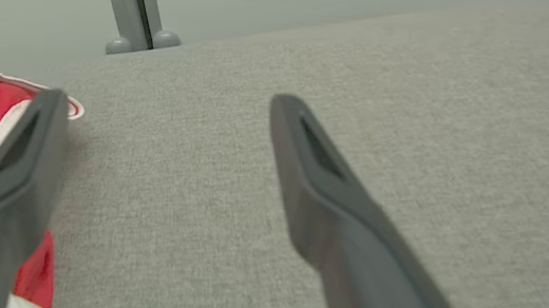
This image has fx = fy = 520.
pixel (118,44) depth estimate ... 723 mm.
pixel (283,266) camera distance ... 246 mm.
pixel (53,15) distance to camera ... 683 mm.
